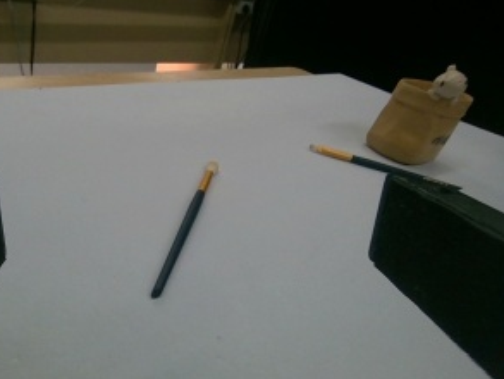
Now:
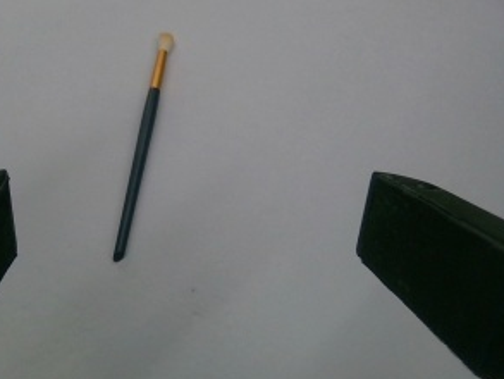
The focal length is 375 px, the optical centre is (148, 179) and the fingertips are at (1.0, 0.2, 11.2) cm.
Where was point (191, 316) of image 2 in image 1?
[215, 358]
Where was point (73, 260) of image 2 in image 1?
[114, 288]
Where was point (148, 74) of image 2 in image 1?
[197, 183]
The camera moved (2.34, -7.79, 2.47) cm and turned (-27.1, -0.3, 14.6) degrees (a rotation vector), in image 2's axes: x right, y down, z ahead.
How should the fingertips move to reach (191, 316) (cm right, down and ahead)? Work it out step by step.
Same point in image 1: (215, 358)
Lens distortion: small
Without the rotation = (215, 358) rotated by (27.1, 0.3, -14.6) degrees = (229, 150)
Shift in y = 150 - 316 = -166 px
Pixels from centre = 150 - 179 = -29 px
Depth = (focal length * move down - pixels from centre * move ahead) / shift = (375 * (-7.79) - (-29) * 2.47) / (-166) = (-2921.25 - (-71.63)) / (-166) = -2849.62 / (-166) = 17.2 cm
Right of the camera = (x - centre x) * depth / focal length = (191 - 148) * 17.2 / 375 = 2.0 cm
Down from the camera = (y - centre y) * depth / focal length = (316 - 179) * 17.2 / 375 = 6.3 cm
Offset = (right, down, depth) - fingertips = (2.0, 6.3, 17.2) - (1.0, 0.2, 11.2) = (1.0, 6.1, 6.0) cm
Between the fingers? no
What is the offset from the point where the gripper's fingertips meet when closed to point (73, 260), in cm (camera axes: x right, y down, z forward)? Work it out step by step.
Same point in image 1: (114, 288)
Lens distortion: small
Without the rotation = (114, 288) rotated by (27.1, 0.3, -14.6) degrees = (122, 113)
Shift in y = 113 - 260 = -147 px
Pixels from centre = 113 - 179 = -66 px
Depth = (focal length * move down - pixels from centre * move ahead) / shift = (375 * (-7.79) - (-66) * 2.47) / (-147) = (-2921.25 - (-163.02)) / (-147) = -2758.23 / (-147) = 18.8 cm
Right of the camera = (x - centre x) * depth / focal length = (73 - 148) * 18.8 / 375 = -3.8 cm
Down from the camera = (y - centre y) * depth / focal length = (260 - 179) * 18.8 / 375 = 4.1 cm
Offset = (right, down, depth) - fingertips = (-3.8, 4.1, 18.8) - (1.0, 0.2, 11.2) = (-4.8, 3.9, 7.6) cm
Between the fingers? no
